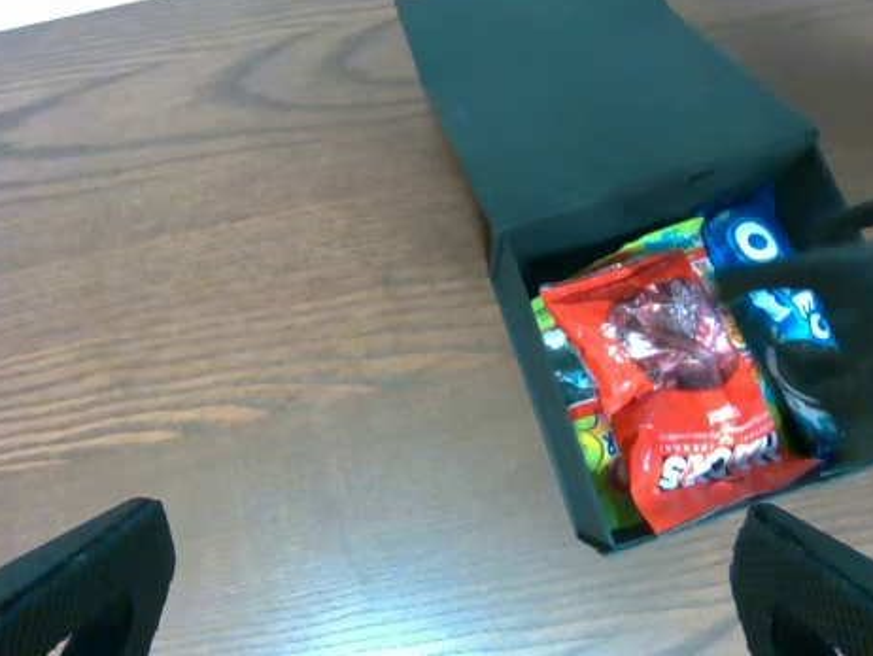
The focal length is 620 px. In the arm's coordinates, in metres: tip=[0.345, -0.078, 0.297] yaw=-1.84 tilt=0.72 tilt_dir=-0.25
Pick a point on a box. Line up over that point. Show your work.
Box: pixel (613, 125)
Spot straight below the gripper: (452, 496)
Error right in the picture ≈ 0.101 m
Error up in the picture ≈ 0.227 m
Picture right, in the arm's axes = (cos(yaw), sin(yaw)) = (cos(-1.84), sin(-1.84)) = (-0.266, -0.964)
Picture up, in the arm's axes = (-sin(yaw), cos(yaw)) = (0.964, -0.266)
Move = error right × picture right + error up × picture up = 0.101 × (-0.266, -0.964) + 0.227 × (0.964, -0.266) = (0.192, -0.158) m
Goal = tip + move = (0.345, -0.078) + (0.192, -0.158) = (0.537, -0.236) m
Distance to move = √(0.192² + (-0.158)²) = 0.249 m
Already lined up (within 0.02 m)? 0.249 ≥ 0.02, so no
